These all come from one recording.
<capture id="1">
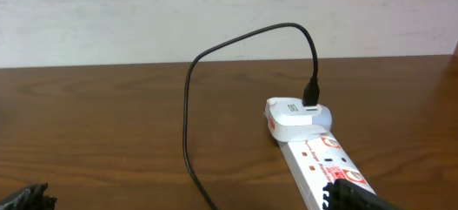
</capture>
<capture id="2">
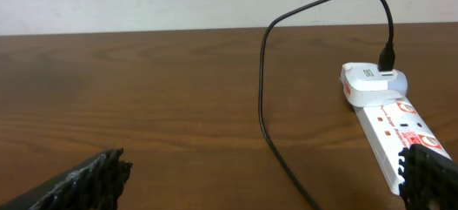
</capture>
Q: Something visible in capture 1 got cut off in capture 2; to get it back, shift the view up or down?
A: Up.
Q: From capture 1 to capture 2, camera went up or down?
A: Down.
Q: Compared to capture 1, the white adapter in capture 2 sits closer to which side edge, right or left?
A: Right.
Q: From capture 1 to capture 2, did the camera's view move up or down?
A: Down.
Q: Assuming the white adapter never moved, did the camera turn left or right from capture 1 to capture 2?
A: Left.
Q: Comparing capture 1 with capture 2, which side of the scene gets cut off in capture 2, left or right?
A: Right.
